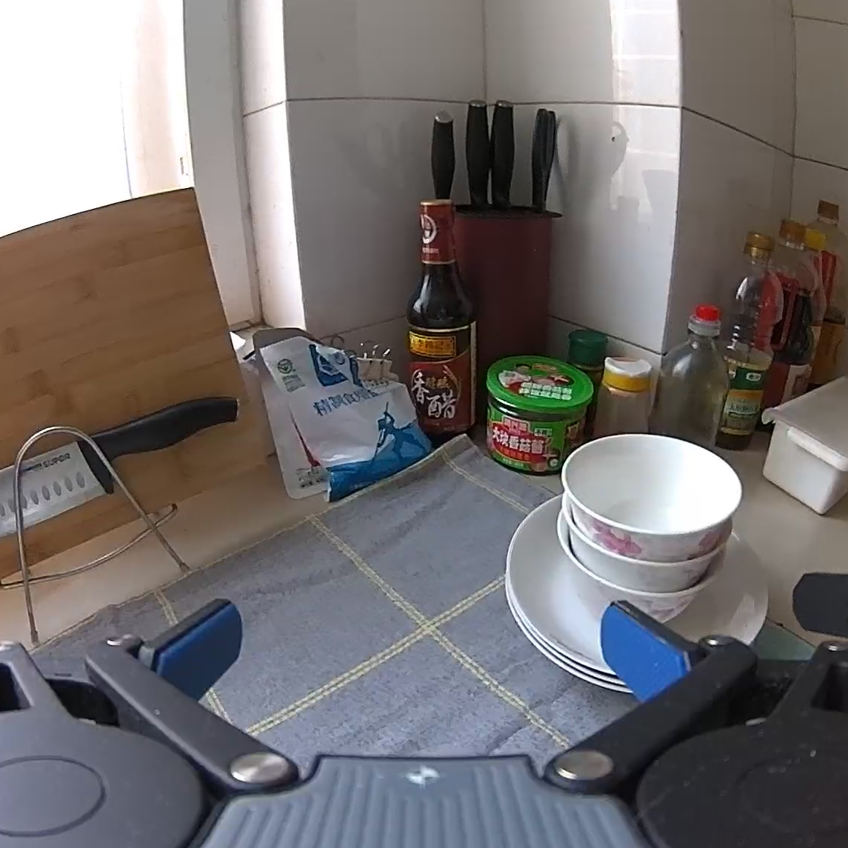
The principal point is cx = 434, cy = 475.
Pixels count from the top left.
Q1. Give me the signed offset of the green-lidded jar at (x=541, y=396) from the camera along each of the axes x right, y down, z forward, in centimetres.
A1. (10.7, -7.0, 49.3)

